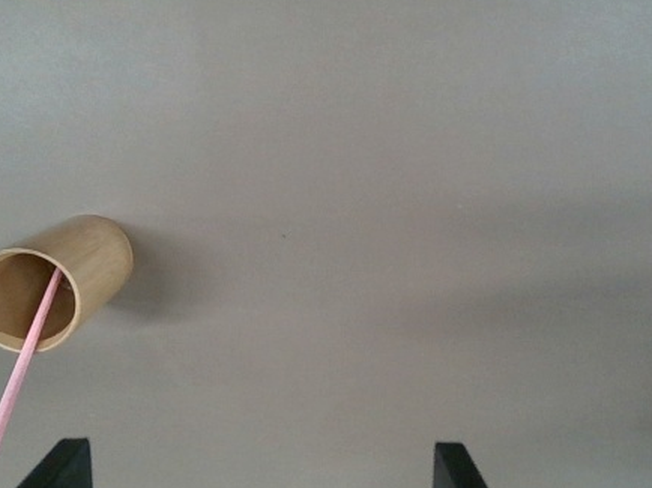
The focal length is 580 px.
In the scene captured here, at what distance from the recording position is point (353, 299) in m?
0.538

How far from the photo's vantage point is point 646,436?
576mm

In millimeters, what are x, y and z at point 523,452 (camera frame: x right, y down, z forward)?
(195, 207, 579)

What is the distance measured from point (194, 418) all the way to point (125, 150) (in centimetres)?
26.4

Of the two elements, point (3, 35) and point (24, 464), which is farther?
point (24, 464)

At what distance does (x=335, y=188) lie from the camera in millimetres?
513

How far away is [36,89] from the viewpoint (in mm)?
488

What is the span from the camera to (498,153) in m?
0.509

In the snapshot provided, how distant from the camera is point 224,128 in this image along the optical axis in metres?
0.499

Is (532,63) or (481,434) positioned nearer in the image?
(532,63)

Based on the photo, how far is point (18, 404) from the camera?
0.557 meters

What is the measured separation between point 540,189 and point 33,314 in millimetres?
443

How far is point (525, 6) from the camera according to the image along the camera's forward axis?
1.578 ft

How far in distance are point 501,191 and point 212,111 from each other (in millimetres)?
261

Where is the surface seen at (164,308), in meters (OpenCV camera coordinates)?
(-0.150, 0.060, 0.537)

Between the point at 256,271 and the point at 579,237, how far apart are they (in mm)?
293

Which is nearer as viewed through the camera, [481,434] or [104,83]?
[104,83]

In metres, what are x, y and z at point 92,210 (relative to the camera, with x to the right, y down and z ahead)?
(-0.210, -0.030, 0.515)

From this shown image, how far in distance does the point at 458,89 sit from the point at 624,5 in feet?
0.488

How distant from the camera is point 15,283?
1.492 ft

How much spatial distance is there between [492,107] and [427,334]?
21.2 cm
